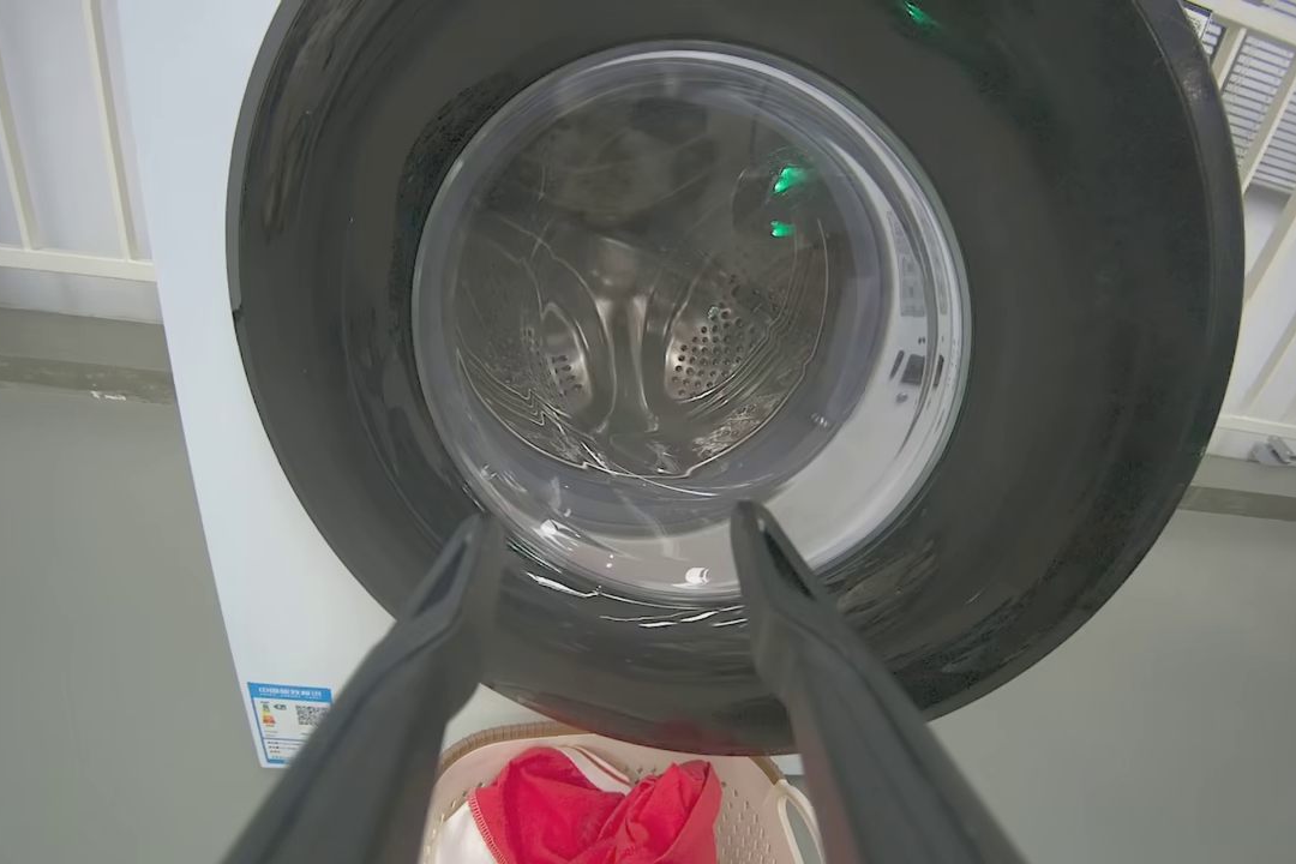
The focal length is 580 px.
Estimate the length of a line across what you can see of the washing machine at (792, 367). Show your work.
Actual size ≈ 51.7 cm
Endpoints: (177, 382), (1230, 357)
Apparent size = sqrt((1230 - 177)^2 + (382 - 357)^2) = 1053 px
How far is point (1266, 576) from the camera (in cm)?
104.5
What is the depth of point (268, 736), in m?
0.473
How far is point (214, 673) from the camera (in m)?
0.578
